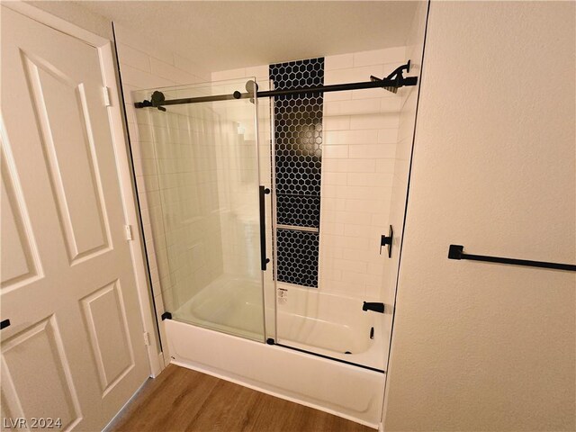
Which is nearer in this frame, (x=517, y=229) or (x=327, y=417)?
(x=517, y=229)

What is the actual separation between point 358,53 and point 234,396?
251 centimetres

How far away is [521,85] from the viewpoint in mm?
742

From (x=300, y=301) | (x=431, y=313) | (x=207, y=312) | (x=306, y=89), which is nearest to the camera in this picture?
(x=431, y=313)

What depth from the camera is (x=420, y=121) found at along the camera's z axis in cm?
84

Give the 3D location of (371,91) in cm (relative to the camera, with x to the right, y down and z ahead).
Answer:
(60, -90, 165)

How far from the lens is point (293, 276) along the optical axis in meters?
2.20

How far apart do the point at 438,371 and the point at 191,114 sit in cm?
200

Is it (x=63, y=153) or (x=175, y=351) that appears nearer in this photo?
(x=63, y=153)

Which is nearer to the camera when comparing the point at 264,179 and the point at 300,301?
the point at 264,179

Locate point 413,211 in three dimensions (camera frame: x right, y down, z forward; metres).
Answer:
(0.50, -0.02, 0.91)

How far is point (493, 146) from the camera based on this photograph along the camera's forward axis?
2.61 ft

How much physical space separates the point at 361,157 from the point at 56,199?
1.82 m

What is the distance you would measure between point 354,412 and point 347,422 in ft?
0.23

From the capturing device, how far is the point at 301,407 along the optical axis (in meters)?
1.46

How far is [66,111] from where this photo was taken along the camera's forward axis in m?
1.06

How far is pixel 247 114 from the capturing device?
4.31 feet

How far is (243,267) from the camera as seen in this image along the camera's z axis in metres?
1.61

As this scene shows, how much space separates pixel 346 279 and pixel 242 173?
1.29 m

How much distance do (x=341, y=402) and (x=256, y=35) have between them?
226cm

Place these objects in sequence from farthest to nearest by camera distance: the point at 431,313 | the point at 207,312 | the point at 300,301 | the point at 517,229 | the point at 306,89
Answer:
the point at 300,301 > the point at 207,312 > the point at 306,89 > the point at 431,313 > the point at 517,229

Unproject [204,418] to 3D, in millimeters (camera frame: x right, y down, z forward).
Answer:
(-507, 1235, 1395)

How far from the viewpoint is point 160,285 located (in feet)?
5.46
